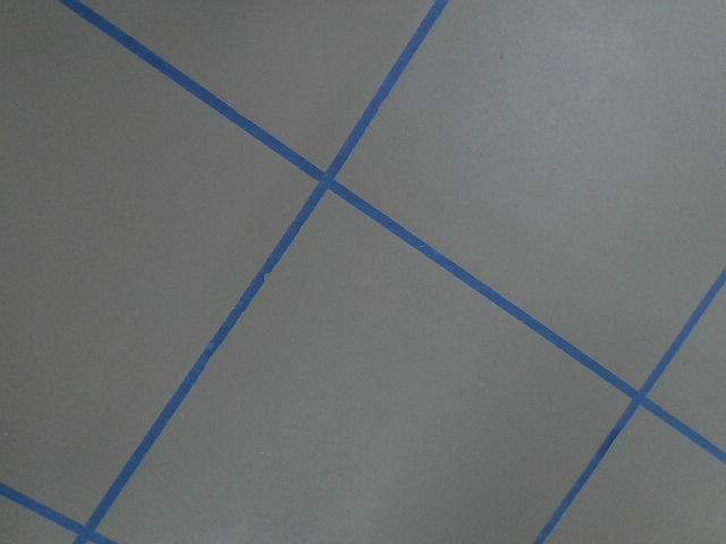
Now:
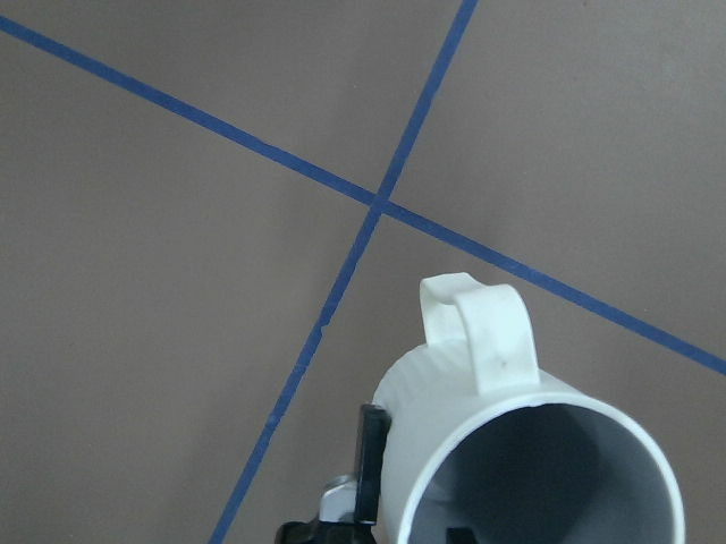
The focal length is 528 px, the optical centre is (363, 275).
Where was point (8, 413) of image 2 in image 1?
out of view
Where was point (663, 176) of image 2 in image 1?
[536, 195]
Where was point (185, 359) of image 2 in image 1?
[140, 286]
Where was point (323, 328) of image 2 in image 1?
[266, 275]
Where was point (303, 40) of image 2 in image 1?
[284, 37]
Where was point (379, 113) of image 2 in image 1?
[336, 109]
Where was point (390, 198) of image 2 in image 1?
[336, 178]
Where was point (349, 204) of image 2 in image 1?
[302, 177]
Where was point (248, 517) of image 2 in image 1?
[177, 428]
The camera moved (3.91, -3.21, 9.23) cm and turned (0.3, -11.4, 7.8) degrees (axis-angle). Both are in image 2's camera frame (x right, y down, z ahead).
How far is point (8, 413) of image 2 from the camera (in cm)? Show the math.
In image 1: out of view, so can't triangulate
Depth by eye ≈ 41.7 cm
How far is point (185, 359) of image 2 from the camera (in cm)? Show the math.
In image 1: (140, 286)
Lens distortion: small
With the camera's turn undone = (140, 286) rotated by (-0.3, 11.4, -7.8) degrees = (259, 310)
Shift in x = 259 − 185 = 74 px
Pixels from centre = 259 − 363 = -104 px
Depth = (focal length × move right − pixels from centre × move ahead) ÷ shift = (528 × 3.91 − (-104) × 9.23) ÷ 74 = (2064.48 − (-959.92)) ÷ 74 = 3024.4 ÷ 74 = 40.9 cm
